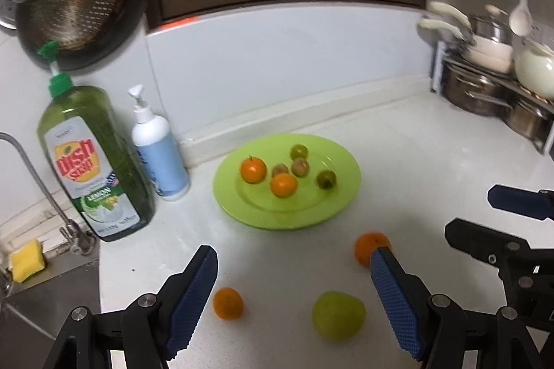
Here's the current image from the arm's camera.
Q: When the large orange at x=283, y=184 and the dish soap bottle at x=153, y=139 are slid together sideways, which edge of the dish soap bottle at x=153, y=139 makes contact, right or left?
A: right
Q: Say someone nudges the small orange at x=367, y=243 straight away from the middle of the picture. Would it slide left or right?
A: right
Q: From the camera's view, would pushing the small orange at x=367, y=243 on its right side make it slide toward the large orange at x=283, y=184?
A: yes
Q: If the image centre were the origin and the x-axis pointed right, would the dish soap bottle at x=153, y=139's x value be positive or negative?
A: negative
